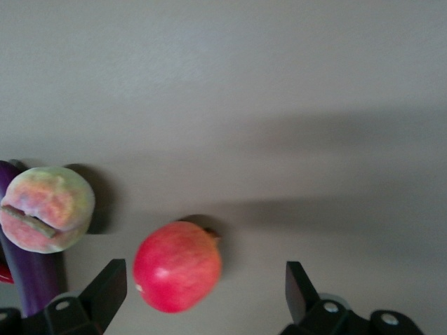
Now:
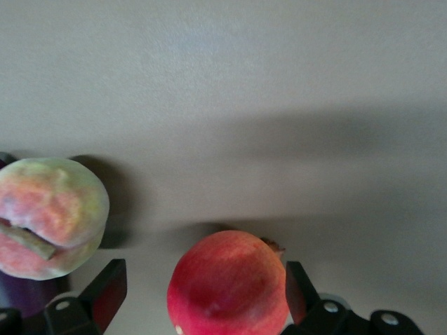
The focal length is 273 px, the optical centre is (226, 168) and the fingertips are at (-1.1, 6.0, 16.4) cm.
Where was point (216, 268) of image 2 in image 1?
[163, 246]
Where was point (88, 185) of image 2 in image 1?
[79, 187]
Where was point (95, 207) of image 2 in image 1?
[84, 203]
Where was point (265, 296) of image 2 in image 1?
[196, 265]
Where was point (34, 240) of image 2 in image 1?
[40, 225]
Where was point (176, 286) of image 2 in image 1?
[138, 259]
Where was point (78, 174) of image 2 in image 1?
[72, 179]
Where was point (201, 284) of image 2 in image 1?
[153, 256]
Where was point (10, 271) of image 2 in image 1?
[24, 246]
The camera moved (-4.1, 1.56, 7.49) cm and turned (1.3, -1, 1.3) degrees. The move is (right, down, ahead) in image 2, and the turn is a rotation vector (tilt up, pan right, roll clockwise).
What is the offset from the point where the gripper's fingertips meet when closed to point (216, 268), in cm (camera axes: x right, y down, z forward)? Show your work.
In image 1: (163, 246)
Lens distortion: small
Without the rotation = (163, 246) rotated by (-1.3, 1, -1.3) degrees = (169, 254)
Parallax in x = 169 - 216 = -47 px
Pixels from centre = 169 - 226 = -57 px
Depth = (focal length × move right - pixels from centre × move ahead) / parallax = (273 × (-4.1) - (-57) × 7.49) / (-47) = (-1119.3 - (-426.93)) / (-47) = -692.37 / (-47) = 14.7 cm
Right of the camera = (x - centre x) × depth / focal length = (216 - 226) × 14.7 / 273 = -0.5 cm
Down from the camera = (y - centre y) × depth / focal length = (268 - 168) × 14.7 / 273 = 5.4 cm
From the fingertips = (right, down, depth) - fingertips = (-0.5, 5.4, 14.7) - (-1.1, 6.0, 16.4) = (0.6, -0.6, -1.7) cm
Would closing now pinch that exact spot? yes
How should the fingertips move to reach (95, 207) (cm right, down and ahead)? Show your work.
In image 1: (84, 203)
Lens distortion: small
Without the rotation = (84, 203) rotated by (-1.3, 1, -1.3) degrees = (90, 212)
Parallax in x = 90 - 95 = -5 px, too small to triangulate
Depth ≈ 18.3 cm
Right of the camera = (x - centre x) × depth / focal length = (95 - 226) × 18.3 / 273 = -8.8 cm
Down from the camera = (y - centre y) × depth / focal length = (207 - 168) × 18.3 / 273 = 2.6 cm
From the fingertips = (right, down, depth) - fingertips = (-8.8, 2.6, 18.3) - (-1.1, 6.0, 16.4) = (-7.7, -3.4, 1.9) cm
Would closing now pinch that exact spot? no
